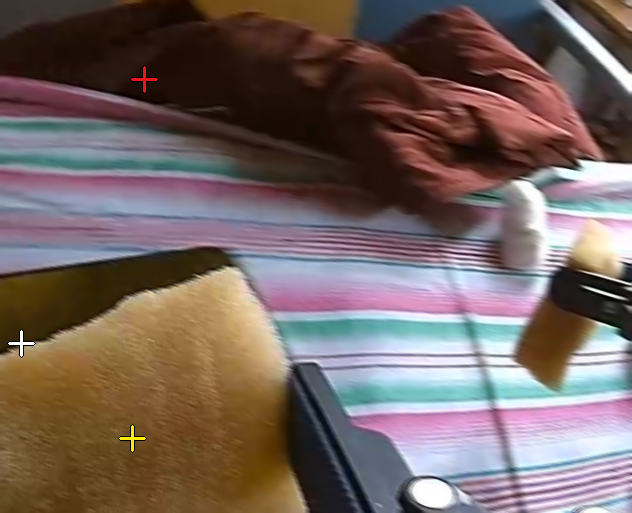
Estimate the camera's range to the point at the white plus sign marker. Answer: 27.6 centimetres
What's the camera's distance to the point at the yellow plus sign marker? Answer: 10.7 centimetres
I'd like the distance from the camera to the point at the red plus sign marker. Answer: 47.6 centimetres
